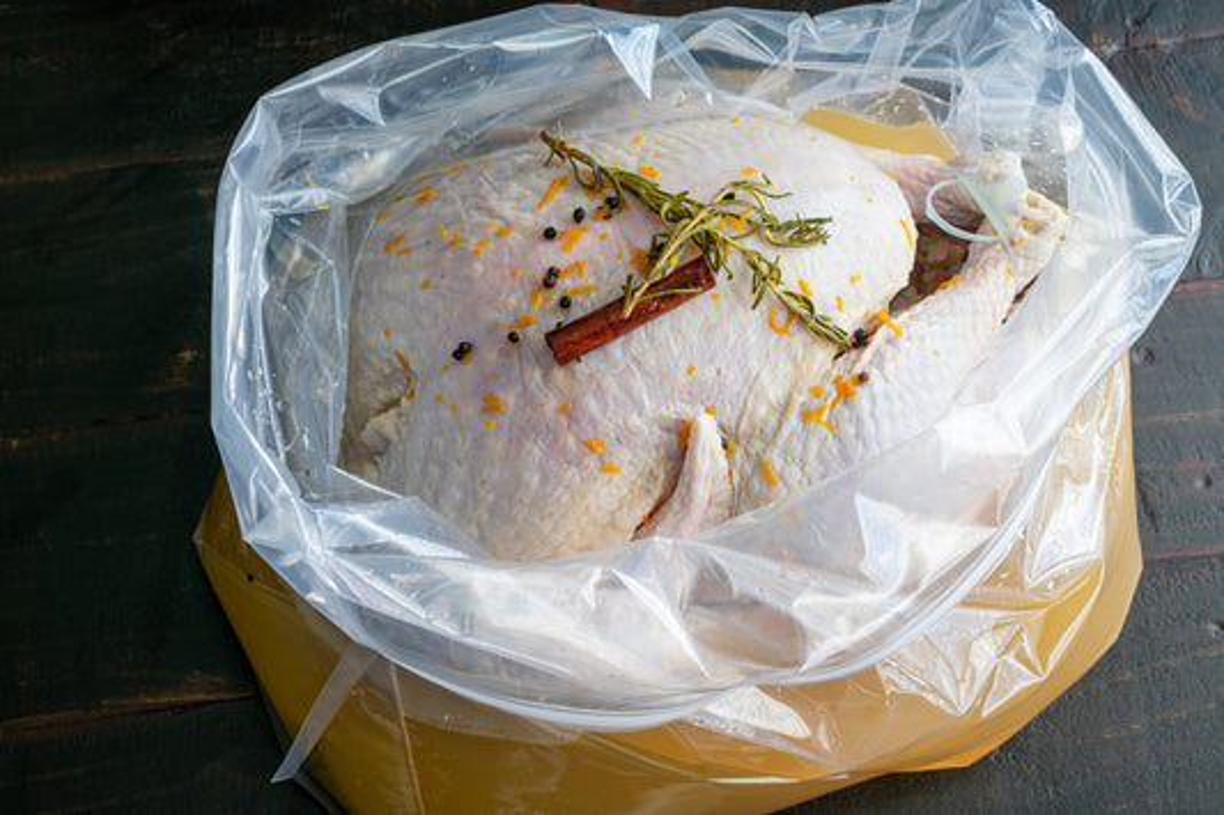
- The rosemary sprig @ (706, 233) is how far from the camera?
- approx. 79.0 cm
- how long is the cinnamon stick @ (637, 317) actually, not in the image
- approx. 8.2 cm
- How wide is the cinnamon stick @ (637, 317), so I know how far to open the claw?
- approx. 1.5 cm
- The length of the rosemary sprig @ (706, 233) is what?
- approx. 17.3 cm
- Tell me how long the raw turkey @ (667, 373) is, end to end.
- approx. 33.5 cm
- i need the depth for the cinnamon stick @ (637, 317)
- approx. 78.2 cm
